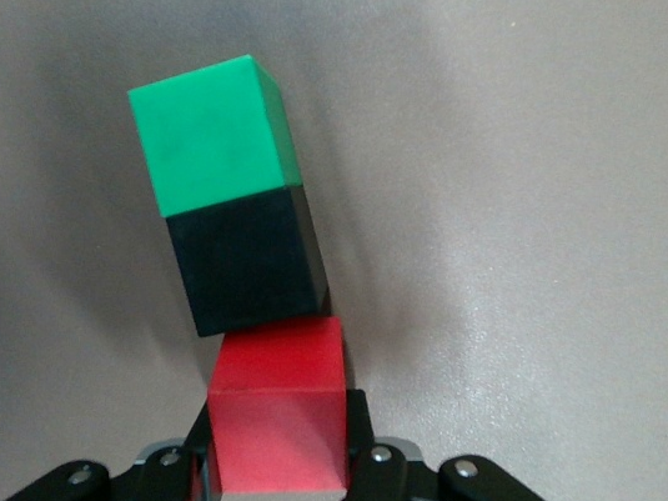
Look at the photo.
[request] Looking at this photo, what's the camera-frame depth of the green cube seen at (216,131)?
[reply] 12.0cm
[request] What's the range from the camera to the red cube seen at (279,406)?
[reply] 12.9cm
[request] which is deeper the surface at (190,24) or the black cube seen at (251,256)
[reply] The surface at (190,24)
